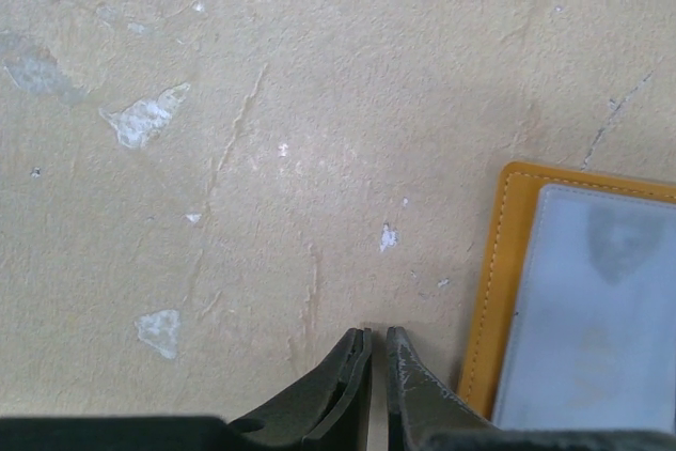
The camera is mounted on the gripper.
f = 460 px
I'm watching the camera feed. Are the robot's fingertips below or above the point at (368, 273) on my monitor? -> In the picture, the robot's fingertips are below the point at (368, 273).
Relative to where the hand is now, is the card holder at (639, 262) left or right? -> The card holder at (639, 262)? right.
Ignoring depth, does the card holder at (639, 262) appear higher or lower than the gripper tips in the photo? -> In the photo, the card holder at (639, 262) appears higher than the gripper tips.
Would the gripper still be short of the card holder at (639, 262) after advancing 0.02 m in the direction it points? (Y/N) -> N
